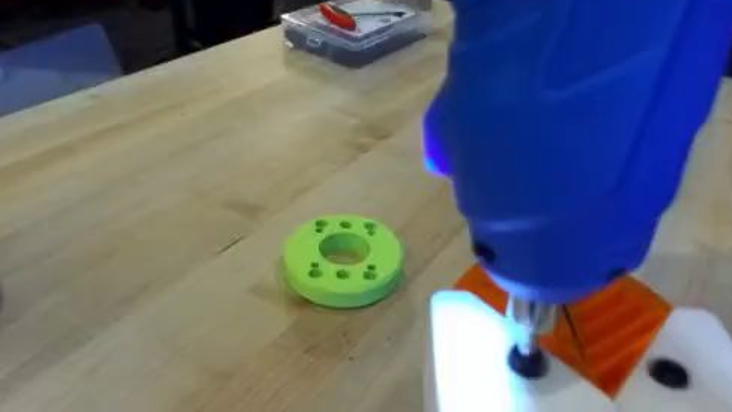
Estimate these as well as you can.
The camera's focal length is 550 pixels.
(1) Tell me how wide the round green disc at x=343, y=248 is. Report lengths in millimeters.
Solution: I'd put it at 85 mm.
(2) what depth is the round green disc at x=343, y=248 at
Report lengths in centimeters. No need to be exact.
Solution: It's about 43 cm away.
